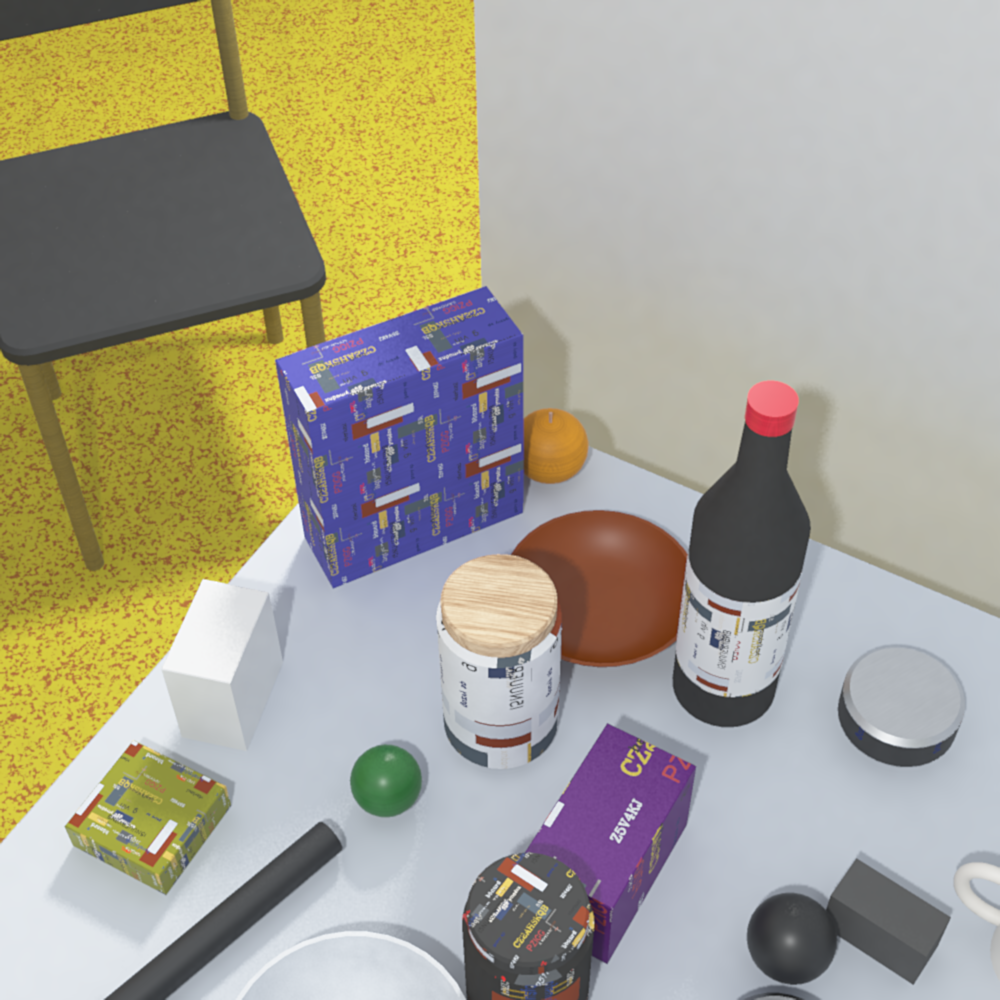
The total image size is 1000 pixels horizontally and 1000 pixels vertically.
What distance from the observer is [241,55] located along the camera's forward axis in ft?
10.686

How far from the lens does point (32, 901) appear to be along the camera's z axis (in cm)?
106.2

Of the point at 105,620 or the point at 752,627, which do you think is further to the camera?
the point at 105,620

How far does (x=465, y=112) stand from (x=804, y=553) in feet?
7.421

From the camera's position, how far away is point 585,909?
3.003ft

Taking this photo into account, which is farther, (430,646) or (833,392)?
(833,392)

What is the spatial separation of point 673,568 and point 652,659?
0.076 m

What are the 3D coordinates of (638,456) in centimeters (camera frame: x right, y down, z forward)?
(13.2, -4.2, 151.8)

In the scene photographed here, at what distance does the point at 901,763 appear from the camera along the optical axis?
43.83 inches

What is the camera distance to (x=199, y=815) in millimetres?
1071

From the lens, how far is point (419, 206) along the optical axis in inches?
115.64

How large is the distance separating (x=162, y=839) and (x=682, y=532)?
1.535 feet

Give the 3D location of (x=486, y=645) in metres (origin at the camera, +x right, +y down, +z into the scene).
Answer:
(-0.009, 0.093, 1.012)

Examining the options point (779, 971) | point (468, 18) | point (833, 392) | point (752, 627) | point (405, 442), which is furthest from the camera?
point (468, 18)

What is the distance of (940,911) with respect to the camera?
1.005 m

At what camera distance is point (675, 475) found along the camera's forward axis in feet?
4.948

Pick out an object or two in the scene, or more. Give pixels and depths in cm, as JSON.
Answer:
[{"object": "can", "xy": [900, 706], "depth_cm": 111.4}]

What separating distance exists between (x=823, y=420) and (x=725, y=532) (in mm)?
389
